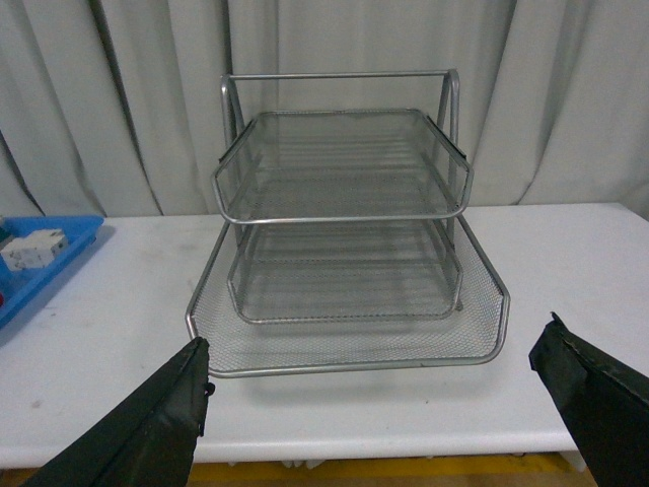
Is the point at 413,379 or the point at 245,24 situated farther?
the point at 245,24

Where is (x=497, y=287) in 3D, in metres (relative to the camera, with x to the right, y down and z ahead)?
(0.136, 0.031, 0.318)

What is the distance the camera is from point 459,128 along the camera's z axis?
666 millimetres

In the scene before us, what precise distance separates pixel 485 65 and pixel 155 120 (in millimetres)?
527

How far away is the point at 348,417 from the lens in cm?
38.2

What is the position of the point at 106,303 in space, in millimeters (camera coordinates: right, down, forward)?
(-293, 74, 539)

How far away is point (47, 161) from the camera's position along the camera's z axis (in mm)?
672

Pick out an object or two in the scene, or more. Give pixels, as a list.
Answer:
- wire rack (345,217)

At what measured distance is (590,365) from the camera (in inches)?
3.20

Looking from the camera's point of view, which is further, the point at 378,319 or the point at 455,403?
the point at 378,319

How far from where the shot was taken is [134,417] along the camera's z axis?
0.075 m

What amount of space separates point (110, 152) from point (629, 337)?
0.782 m

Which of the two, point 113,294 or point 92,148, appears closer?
point 113,294

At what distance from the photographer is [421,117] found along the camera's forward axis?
0.646m

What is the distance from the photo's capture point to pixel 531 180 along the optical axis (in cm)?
71.4

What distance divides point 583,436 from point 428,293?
45.8cm

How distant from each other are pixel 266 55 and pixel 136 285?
38.7 cm

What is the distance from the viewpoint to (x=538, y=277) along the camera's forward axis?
0.569 meters
